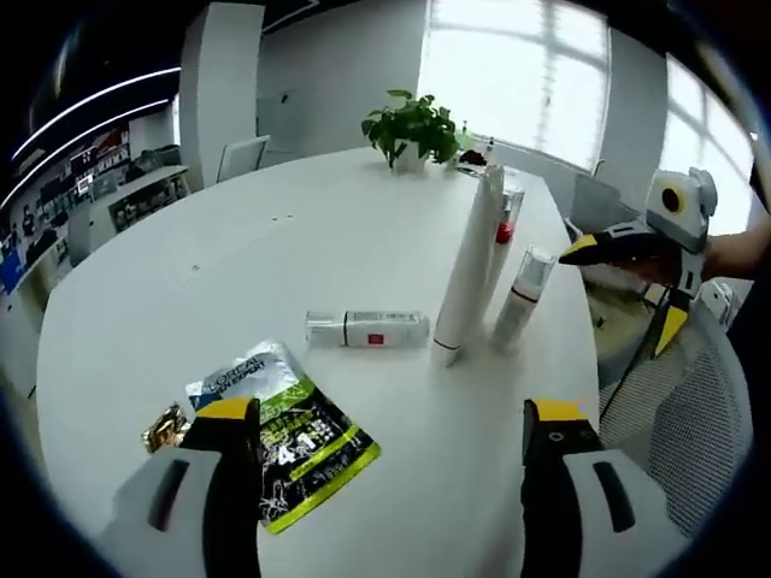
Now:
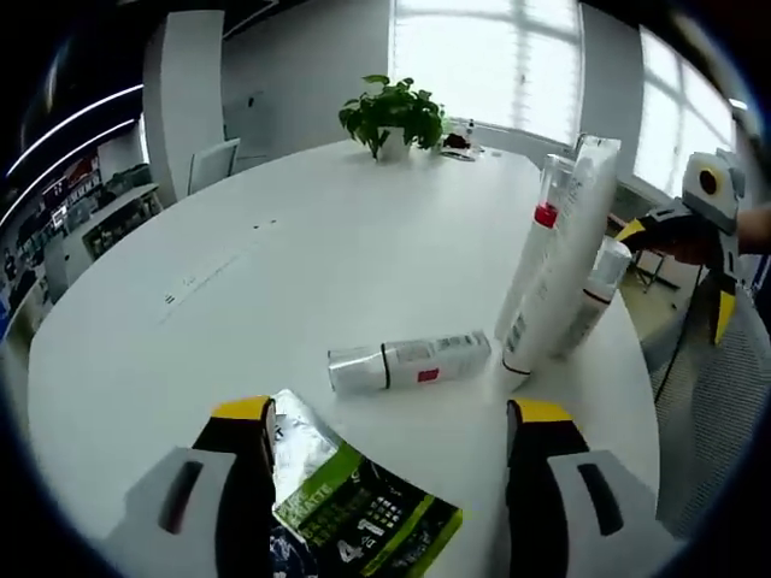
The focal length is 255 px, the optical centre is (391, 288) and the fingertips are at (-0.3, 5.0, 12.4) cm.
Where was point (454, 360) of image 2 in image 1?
[396, 330]
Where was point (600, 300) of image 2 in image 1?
[527, 299]
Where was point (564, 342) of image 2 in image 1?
[497, 332]
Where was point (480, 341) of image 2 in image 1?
[421, 320]
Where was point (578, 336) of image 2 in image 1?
[511, 329]
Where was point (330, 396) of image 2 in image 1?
[304, 345]
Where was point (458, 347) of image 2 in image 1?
[399, 320]
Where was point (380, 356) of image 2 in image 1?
[343, 320]
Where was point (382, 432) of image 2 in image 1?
[335, 375]
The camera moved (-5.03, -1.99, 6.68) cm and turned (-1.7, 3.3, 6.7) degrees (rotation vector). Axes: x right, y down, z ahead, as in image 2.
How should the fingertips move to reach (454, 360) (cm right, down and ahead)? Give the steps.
Match in image 1: (396, 330)
Lens distortion: small
Without the rotation = (396, 330) rotated by (1.7, -3.3, -6.7) degrees = (386, 322)
Disparity in x = 386 - 454 = -68 px
Pixels from centre = 386 - 391 = -5 px
Depth = (focal length · move right - pixels from centre · move ahead) / disparity = (255 · (-5.03) - (-5) · 6.68) / (-68) = (-1282.65 - (-33.4)) / (-68) = -1249.25 / (-68) = 18.4 cm
Right of the camera ≈ 4.8 cm
Down from the camera ≈ 5.5 cm
Offset = (right, down, depth) - fingertips = (4.8, 5.5, 18.4) - (-0.3, 5.0, 12.4) = (5.1, 0.5, 6.0) cm
Is that point where the fingertips would close? no
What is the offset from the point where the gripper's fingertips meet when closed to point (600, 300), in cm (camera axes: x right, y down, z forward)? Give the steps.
Match in image 1: (527, 299)
Lens distortion: too large to triangulate
Depth by eye ≈ 14.5 cm
Right of the camera ≈ 15.9 cm
Down from the camera ≈ 0.9 cm
Offset = (right, down, depth) - fingertips = (15.9, 0.9, 14.5) - (-0.3, 5.0, 12.4) = (16.2, -4.1, 2.1) cm
Is that point where the fingertips would close? no
